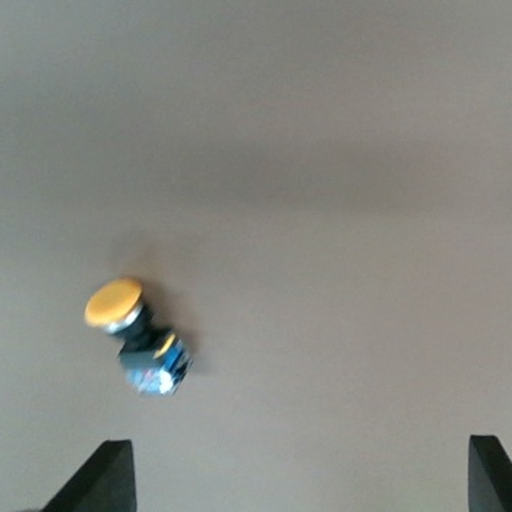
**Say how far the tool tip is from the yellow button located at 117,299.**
From the end effector fingertips to the yellow button located at 117,299 it is 25.7cm.

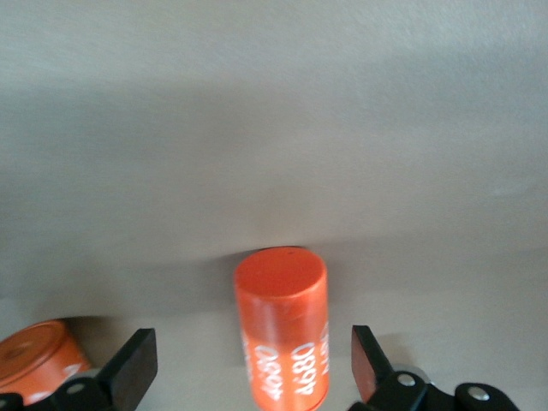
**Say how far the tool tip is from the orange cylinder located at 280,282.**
From the end effector fingertips to the orange cylinder located at 280,282 it is 3.0cm.

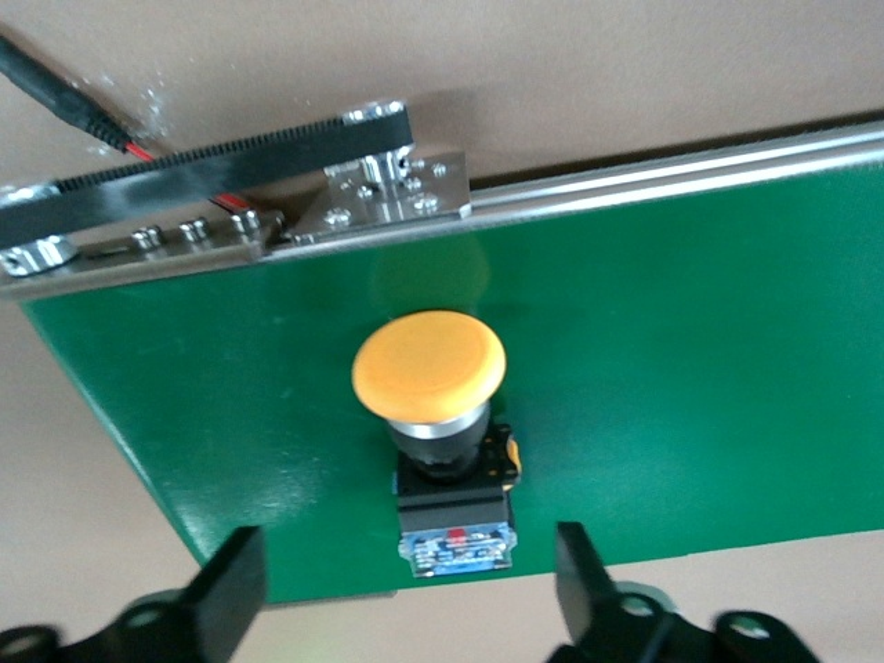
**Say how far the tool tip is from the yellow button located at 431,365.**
From the end effector fingertips to the yellow button located at 431,365 it is 6.0cm.

